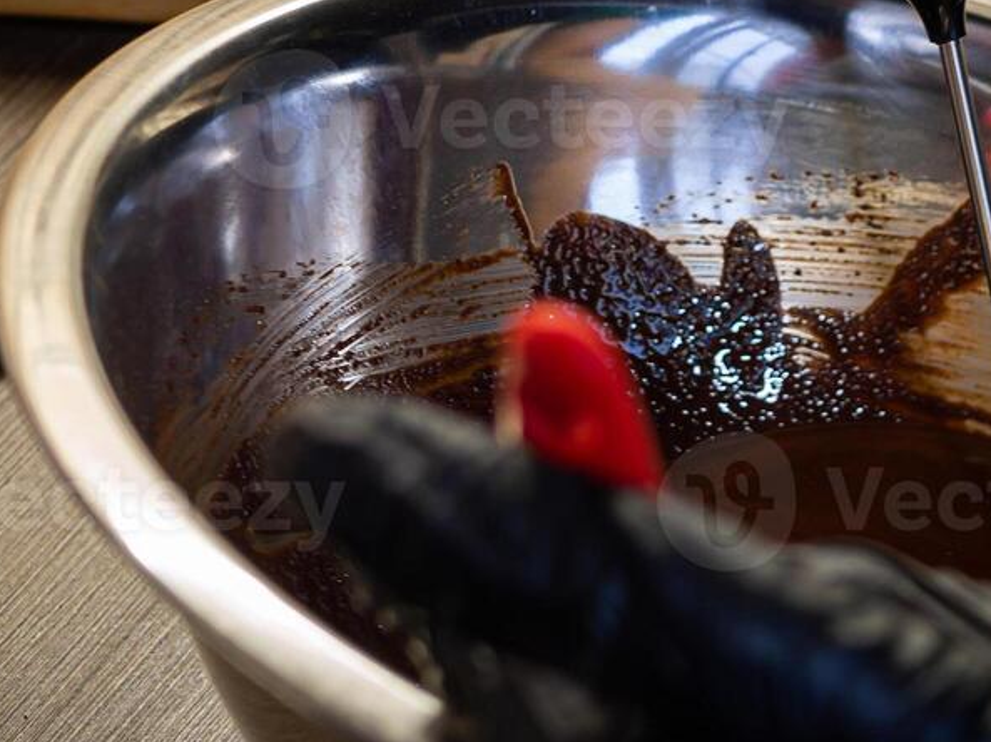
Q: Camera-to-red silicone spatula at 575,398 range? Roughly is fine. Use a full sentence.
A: The camera sees the red silicone spatula at 575,398 at a depth of 0.31 metres.
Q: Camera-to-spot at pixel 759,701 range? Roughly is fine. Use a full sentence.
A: The camera sees the spot at pixel 759,701 at a depth of 0.31 metres.
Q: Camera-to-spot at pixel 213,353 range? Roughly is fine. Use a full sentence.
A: The camera sees the spot at pixel 213,353 at a depth of 0.45 metres.
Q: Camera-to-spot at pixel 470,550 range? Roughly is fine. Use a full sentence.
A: The camera sees the spot at pixel 470,550 at a depth of 0.30 metres.
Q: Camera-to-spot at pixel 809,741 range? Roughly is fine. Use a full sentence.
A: The camera sees the spot at pixel 809,741 at a depth of 0.31 metres.
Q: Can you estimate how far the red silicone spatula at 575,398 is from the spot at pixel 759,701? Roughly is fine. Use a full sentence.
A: Going straight from the spot at pixel 759,701 to the red silicone spatula at 575,398 covers 0.04 metres.
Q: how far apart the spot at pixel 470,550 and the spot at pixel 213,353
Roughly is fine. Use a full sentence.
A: In the real scene, the spot at pixel 470,550 and the spot at pixel 213,353 are separated by 0.16 metres, point to point.
